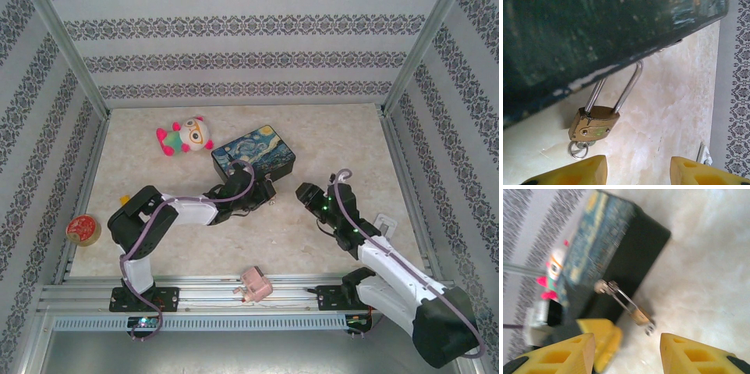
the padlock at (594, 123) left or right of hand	Left.
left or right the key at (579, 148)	Left.
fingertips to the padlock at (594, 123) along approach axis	2.4 centimeters.
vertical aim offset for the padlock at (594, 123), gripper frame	Up by 1.1 centimeters.
